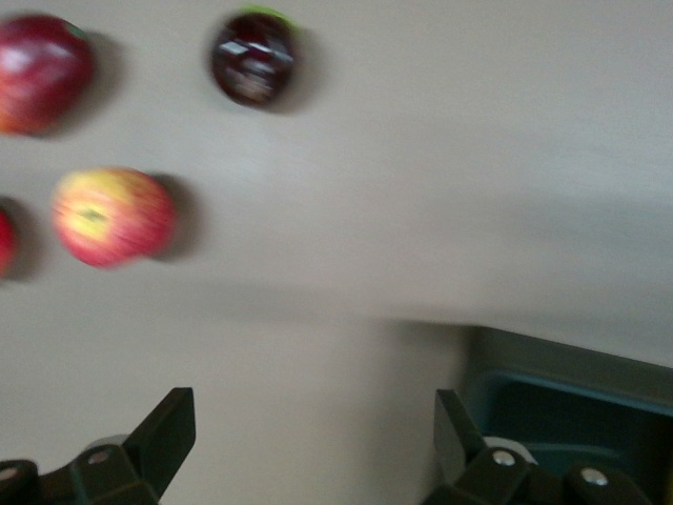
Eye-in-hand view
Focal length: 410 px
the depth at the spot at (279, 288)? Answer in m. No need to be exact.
That's 0.33 m.
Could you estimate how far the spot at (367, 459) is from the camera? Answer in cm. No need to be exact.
Roughly 34 cm from the viewpoint.
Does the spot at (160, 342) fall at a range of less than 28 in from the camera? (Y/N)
Y
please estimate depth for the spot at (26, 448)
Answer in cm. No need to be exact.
41 cm or so.
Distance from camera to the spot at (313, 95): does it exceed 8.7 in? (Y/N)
Y
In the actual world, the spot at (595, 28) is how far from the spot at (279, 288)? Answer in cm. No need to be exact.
I get 29 cm.
